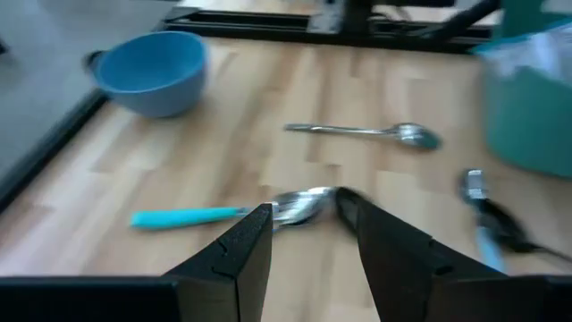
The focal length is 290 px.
The z-distance from the camera to the teal-handled spoon at column 193, row 216 is 303 mm.
The spot at pixel column 238, row 92 sits 454 mm from the camera.
When the spot at pixel column 254, row 226 and the spot at pixel column 458, row 305 are compared by distance to the camera, the closer is the spot at pixel column 458, row 305.
Measured from the camera, the spot at pixel column 133, row 233 is 304 mm away.
For the spot at pixel column 375, row 292 versus the spot at pixel column 407, row 21, closer to the camera is the spot at pixel column 375, row 292.
The real-world distance between the teal-handled spoon at column 193, row 216 and the spot at pixel column 133, row 233 is approximately 67 mm.
Relative to the camera, the spot at pixel column 35, row 114 sits at a depth of 1753 mm.
